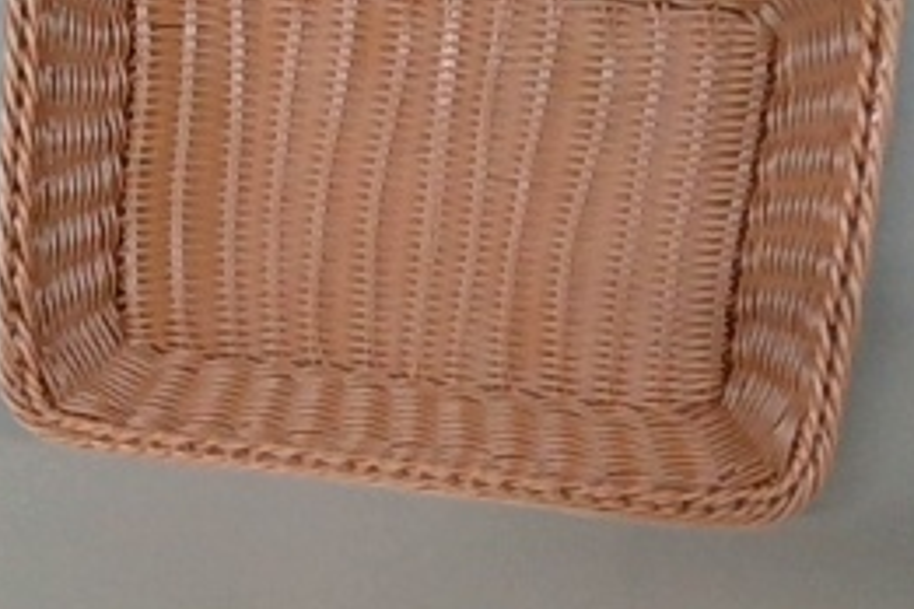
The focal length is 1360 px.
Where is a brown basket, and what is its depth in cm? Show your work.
Pixel: (421, 169)
Endpoints: (6, 125), (869, 226)
Span in the image = √((869 - 6)² + (226 - 125)²) = 869 px
True span ≈ 34.2 cm
Distance from the camera = focal length · true span / span in the image = 1360 · 34.2 / 869 = 53.5 cm
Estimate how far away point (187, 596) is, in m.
0.64
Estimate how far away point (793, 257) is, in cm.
56.0
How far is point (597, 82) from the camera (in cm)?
57.8
